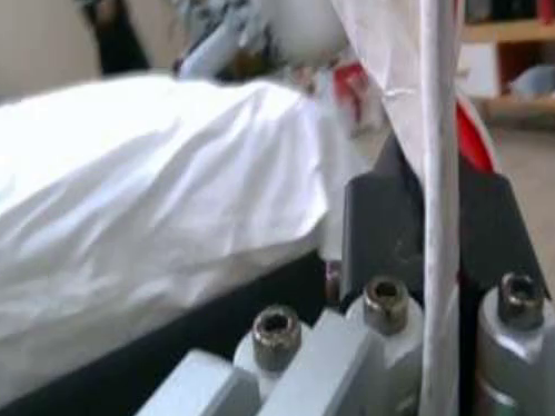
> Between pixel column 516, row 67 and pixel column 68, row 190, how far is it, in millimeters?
approximately 1887 millimeters
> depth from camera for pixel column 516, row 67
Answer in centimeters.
approximately 211.7 centimeters
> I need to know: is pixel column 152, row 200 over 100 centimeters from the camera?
no
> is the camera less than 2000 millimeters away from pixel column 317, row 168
yes
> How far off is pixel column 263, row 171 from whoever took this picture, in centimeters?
approximately 87.3 centimeters
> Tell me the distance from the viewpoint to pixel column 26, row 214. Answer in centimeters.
approximately 75.7 centimeters
